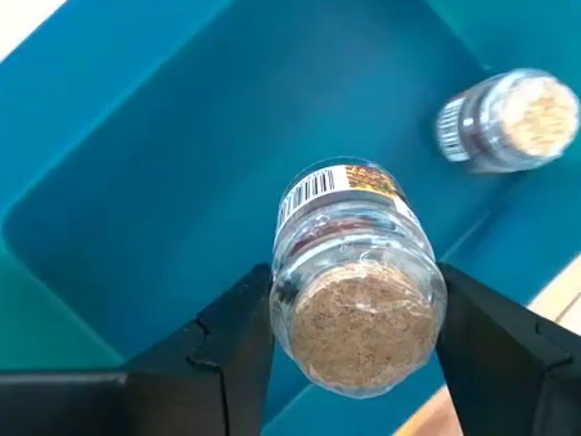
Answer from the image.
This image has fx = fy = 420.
Question: If the robot picked up the teal bin at x=98, y=174, would it need to carry it left or right to reach the spice jar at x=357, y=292?
Answer: Right.

Question: Relative to the spice jar, is the teal bin at x=98, y=174 up or down in the image?
Answer: Up.

Question: If the gripper picked up the teal bin at x=98, y=174, would it bring it closer to the camera or farther from the camera to place it at the spice jar?
Answer: Closer.

